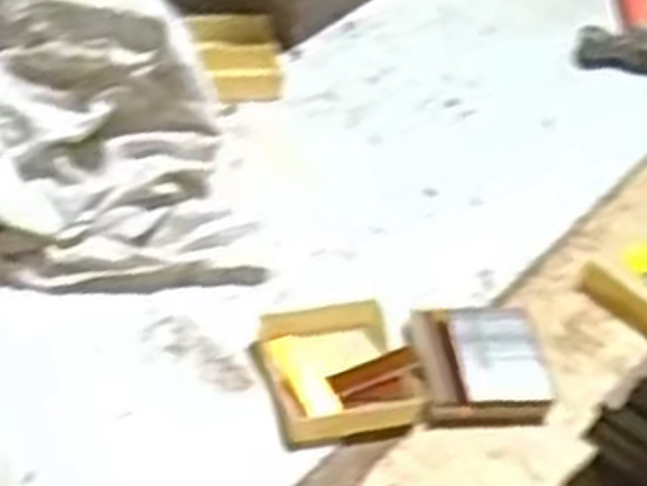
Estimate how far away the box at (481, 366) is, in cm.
68.6
